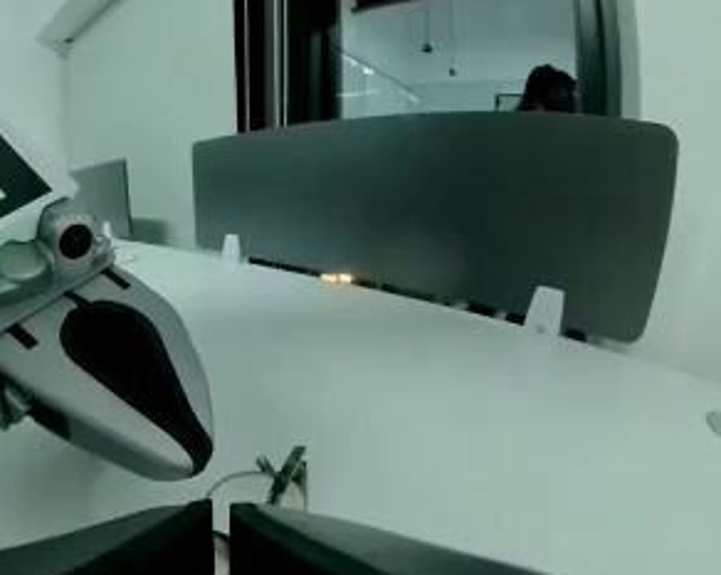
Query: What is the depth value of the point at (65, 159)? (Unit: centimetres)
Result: 152.2 cm
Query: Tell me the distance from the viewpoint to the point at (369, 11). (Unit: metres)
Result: 1.103 m
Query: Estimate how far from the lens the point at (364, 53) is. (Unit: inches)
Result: 44.9 in
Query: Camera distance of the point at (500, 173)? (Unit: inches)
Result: 18.9 in
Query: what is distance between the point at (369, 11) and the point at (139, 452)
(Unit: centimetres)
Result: 137.2 cm
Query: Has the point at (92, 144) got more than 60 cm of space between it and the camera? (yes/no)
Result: Yes
